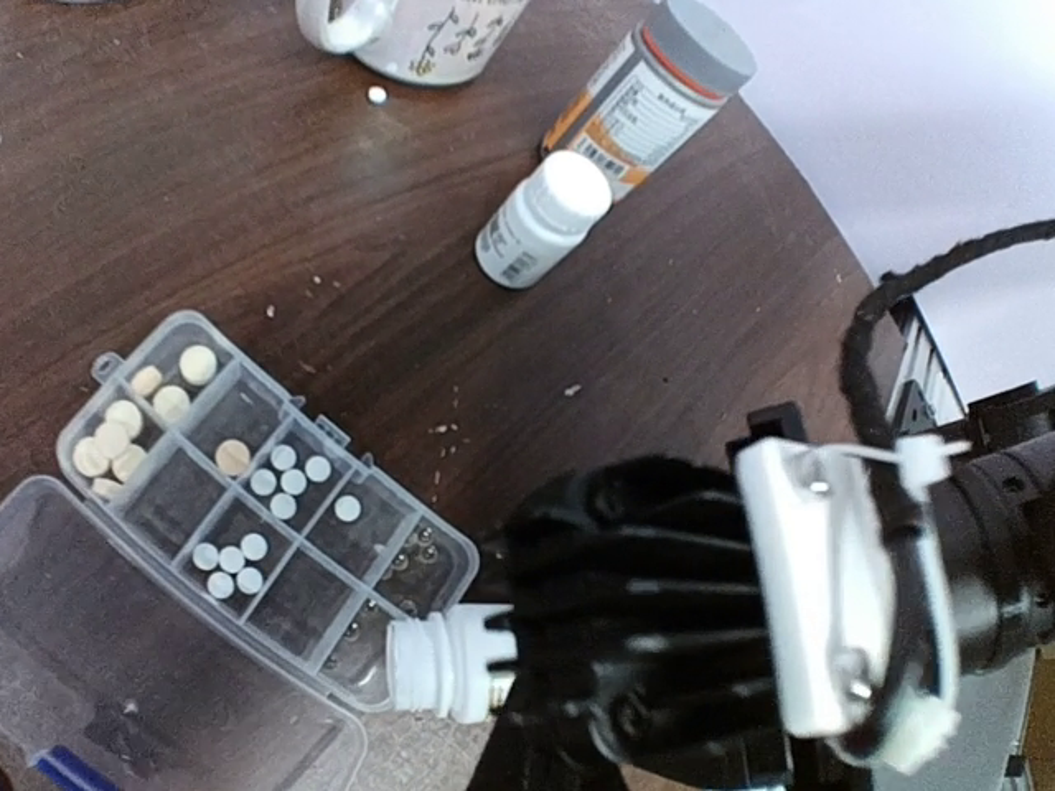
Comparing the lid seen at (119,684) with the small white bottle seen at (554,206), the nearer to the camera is the lid.
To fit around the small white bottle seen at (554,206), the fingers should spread 0.031 m.
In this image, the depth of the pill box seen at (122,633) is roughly 0.125 m.
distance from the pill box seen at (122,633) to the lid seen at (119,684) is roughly 0.016 m
